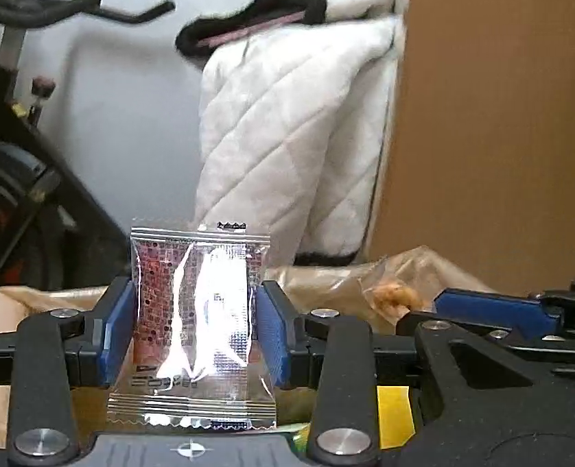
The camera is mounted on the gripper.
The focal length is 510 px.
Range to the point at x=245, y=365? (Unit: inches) 5.6 inches
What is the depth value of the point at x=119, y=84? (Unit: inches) 45.0 inches
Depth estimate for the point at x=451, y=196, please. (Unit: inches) 24.1 inches
